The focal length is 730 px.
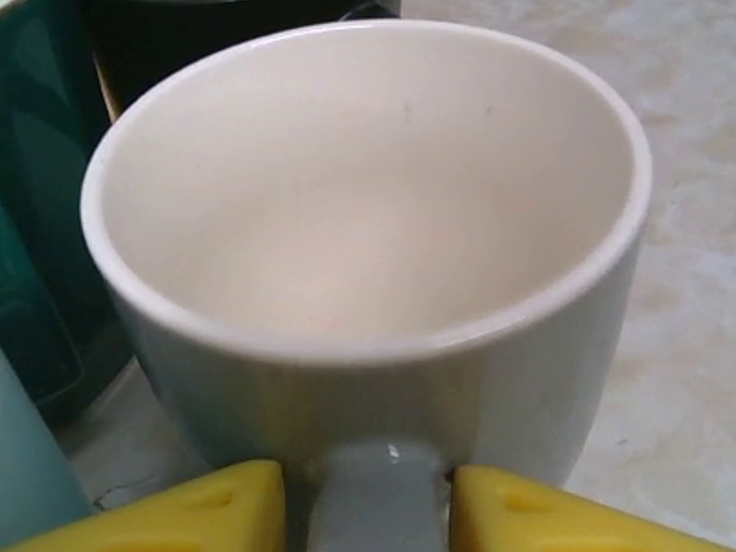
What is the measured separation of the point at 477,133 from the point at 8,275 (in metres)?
0.082

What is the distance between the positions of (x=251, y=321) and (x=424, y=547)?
6.8 centimetres

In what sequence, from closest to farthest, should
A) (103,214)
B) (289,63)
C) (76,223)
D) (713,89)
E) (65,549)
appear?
1. (65,549)
2. (103,214)
3. (289,63)
4. (76,223)
5. (713,89)

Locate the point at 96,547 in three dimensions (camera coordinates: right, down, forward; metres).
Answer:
(-0.026, 0.026, 0.071)

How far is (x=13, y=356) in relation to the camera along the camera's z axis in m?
0.118

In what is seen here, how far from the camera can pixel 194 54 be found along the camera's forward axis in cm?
15.0

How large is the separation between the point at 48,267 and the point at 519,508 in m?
0.113

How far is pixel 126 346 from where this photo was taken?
197mm

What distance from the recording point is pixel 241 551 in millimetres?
70

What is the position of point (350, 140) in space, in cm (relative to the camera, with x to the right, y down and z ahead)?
(-0.3, -2.6, 13.7)

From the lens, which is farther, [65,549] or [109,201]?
[109,201]

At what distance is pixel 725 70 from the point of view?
11.92 inches

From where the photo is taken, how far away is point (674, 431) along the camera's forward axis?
0.183m

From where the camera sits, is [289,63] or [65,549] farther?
[289,63]

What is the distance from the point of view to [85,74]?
150 millimetres

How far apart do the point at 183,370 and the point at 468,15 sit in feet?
1.021

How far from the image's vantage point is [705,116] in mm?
280

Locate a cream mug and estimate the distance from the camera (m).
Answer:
[374,210], 0.144 m
